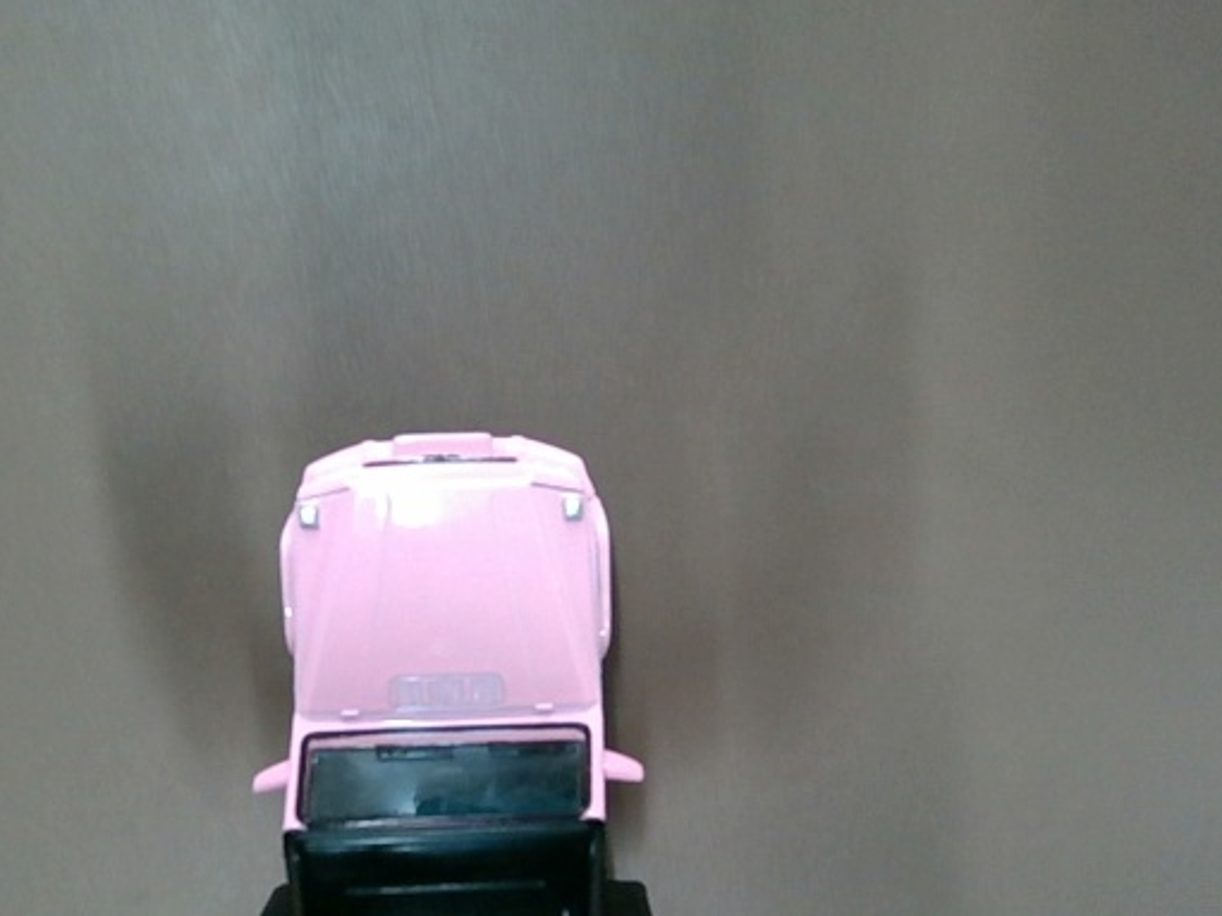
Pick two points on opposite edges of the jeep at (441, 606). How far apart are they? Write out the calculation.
Actual size ≈ 5.7 cm
Edges: (435, 436), (450, 819)
Apparent size = √((450 − 435)² + (819 − 436)²) = 383 px
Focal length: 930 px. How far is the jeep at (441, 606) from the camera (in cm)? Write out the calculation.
Depth = focal length × actual size ÷ apparent size = 930 × 5.7 ÷ 383 = 13.8 cm
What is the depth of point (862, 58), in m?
0.152
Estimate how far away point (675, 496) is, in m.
0.162
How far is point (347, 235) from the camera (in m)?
0.153
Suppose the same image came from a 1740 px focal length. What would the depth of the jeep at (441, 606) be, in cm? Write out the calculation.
Depth = focal length × actual size ÷ apparent size = 1740 × 5.7 ÷ 383 = 25.9 cm
